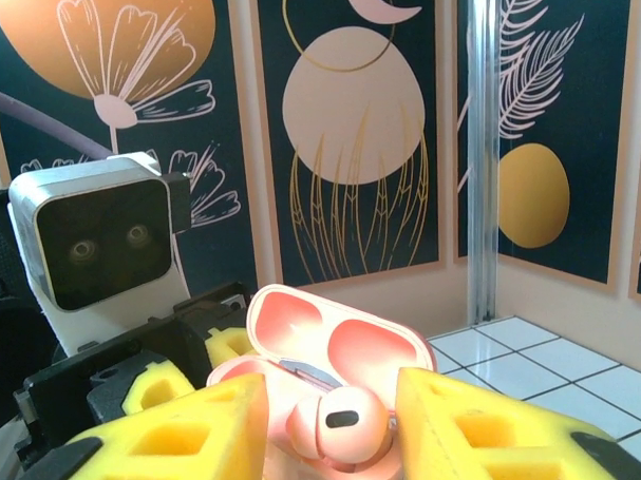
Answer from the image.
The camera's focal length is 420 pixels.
Find the depth of the surface at column 337, row 41. Use centimeters. Reply in plain English. Estimated at 65.7 centimetres.
Find the depth of the surface at column 428, row 205. Use centimeters. Reply in plain English. Estimated at 77.2 centimetres.
Find the depth of the surface at column 382, row 277. Use centimeters. Reply in plain English. Estimated at 76.5 centimetres.
Find the depth of the surface at column 580, row 236. Use centimeters. Reply in plain English. Estimated at 63.5 centimetres.
Find the depth of the surface at column 6, row 266. Use centimeters. Reply in plain English. Estimated at 19.5 centimetres.
